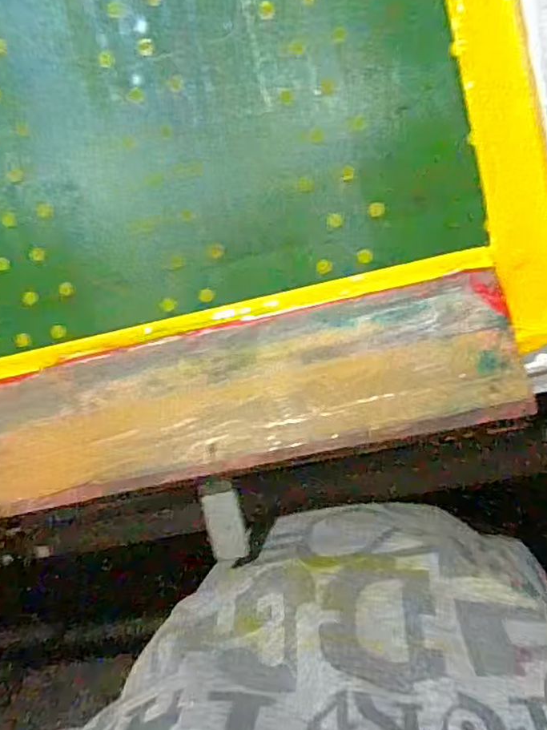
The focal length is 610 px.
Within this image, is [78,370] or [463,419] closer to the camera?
[463,419]

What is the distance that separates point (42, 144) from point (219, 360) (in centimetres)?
20.5

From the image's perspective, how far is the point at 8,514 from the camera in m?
0.400

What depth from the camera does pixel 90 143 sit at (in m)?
0.433

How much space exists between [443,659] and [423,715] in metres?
0.040

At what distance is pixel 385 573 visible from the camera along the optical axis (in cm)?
36.5

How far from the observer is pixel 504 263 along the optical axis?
0.398 m

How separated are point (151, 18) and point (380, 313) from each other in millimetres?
251

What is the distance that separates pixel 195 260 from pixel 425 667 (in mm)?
291

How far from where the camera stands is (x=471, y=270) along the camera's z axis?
387 mm

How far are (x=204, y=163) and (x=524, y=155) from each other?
20.9 cm

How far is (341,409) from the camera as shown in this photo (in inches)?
14.90

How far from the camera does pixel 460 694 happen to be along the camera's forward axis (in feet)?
0.892

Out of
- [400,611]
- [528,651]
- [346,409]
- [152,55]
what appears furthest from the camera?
[152,55]

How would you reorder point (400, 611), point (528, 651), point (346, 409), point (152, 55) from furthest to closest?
point (152, 55), point (346, 409), point (400, 611), point (528, 651)

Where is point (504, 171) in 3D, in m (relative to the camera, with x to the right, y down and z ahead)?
(0.148, -0.123, 0.390)

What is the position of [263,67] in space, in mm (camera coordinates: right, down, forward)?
(-6, -196, 406)

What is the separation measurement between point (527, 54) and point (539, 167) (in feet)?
0.220

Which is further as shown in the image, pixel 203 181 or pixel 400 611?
pixel 203 181

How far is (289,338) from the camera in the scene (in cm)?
39.6

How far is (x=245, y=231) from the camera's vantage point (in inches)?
16.61

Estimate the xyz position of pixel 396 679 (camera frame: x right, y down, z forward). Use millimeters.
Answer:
(58, 149, 283)
